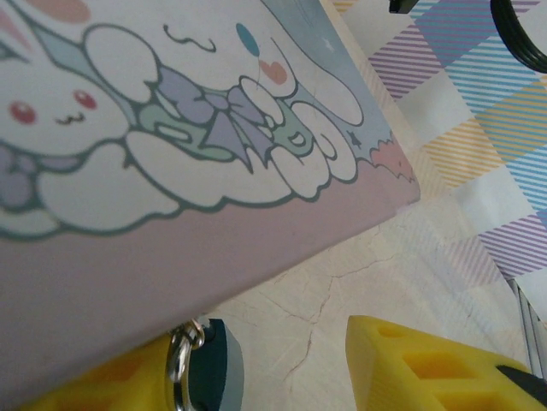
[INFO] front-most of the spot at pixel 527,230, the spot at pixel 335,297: spot at pixel 335,297
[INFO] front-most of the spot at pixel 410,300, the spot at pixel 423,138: spot at pixel 410,300
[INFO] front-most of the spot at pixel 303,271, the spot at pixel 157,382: spot at pixel 157,382
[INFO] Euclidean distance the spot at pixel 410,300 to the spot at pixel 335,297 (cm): 9
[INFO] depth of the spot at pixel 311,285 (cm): 17
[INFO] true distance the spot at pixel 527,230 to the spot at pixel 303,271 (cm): 53
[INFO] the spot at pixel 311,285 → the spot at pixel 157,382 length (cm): 11
